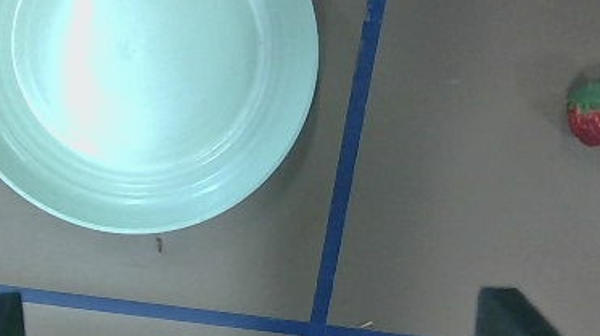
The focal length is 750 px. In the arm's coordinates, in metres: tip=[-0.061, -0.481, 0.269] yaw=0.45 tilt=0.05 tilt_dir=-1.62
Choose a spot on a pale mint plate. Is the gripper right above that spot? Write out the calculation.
Pale mint plate: at (129, 31)
Going straight down, the gripper lands at: (236, 77)
Offset right in the picture ≈ -0.058 m
Offset up in the picture ≈ 0.026 m
Picture right, in the arm's axes = (cos(yaw), sin(yaw)) = (cos(0.45), sin(0.45)) = (0.900, 0.435)
Picture up, in the arm's axes = (-sin(yaw), cos(yaw)) = (-0.435, 0.900)
Move = offset right · picture right + offset up · picture up = -0.058 · (0.900, 0.435) + 0.026 · (-0.435, 0.900) = (-0.064, -0.002) m
New position = tip + move = (-0.061, -0.481) + (-0.064, -0.002) = (-0.125, -0.483) m
Distance to move = √((-0.064)² + (-0.002)²) = 0.064 m
Lined up (within 0.02 m)? 0.064 ≥ 0.02, so no
